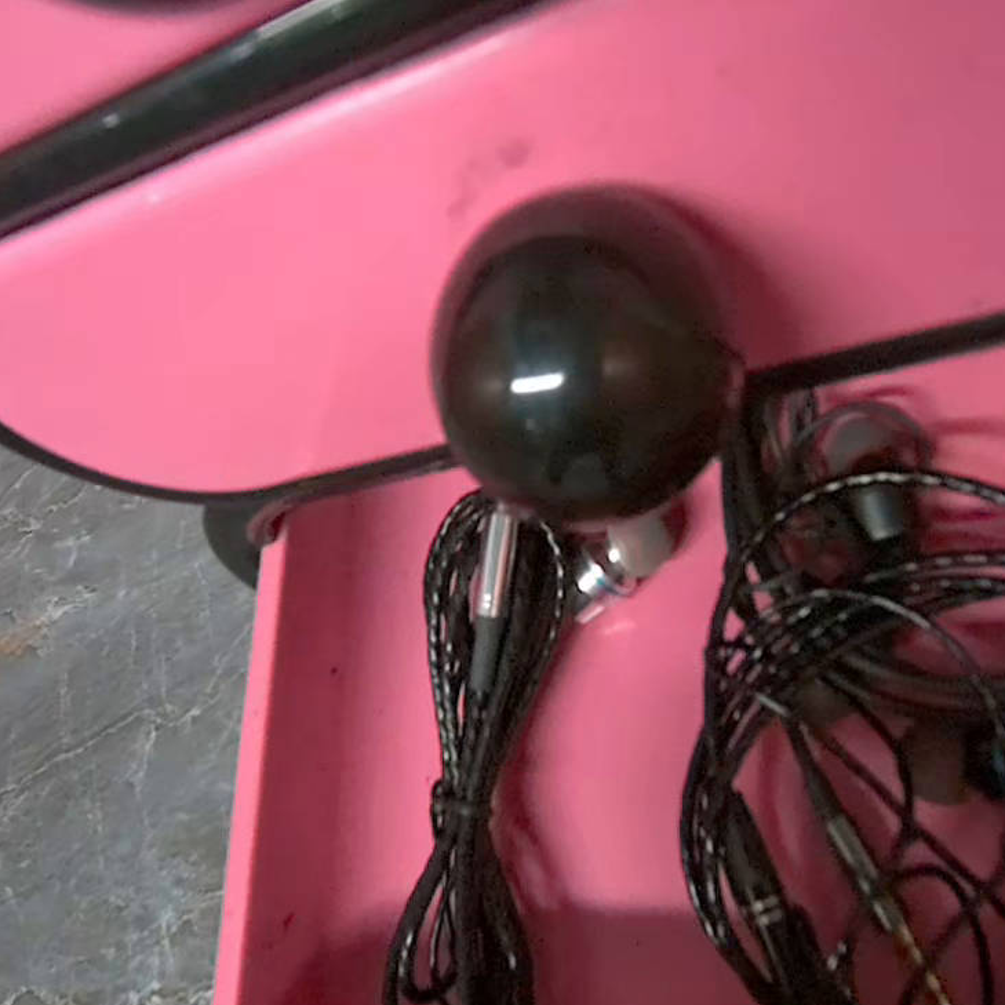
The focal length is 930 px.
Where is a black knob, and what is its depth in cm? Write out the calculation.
Location: (587, 370)
Opposite edges: (437, 399), (716, 322)
Apparent size = sqrt((716 - 437)^2 + (399 - 322)^2) = 289 px
Actual size ≈ 2.6 cm
Distance from the camera = focal length * actual size / apparent size = 930 * 2.6 / 289 = 8.4 cm
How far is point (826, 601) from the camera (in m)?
0.141
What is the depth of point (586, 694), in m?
0.167
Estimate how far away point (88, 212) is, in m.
0.097
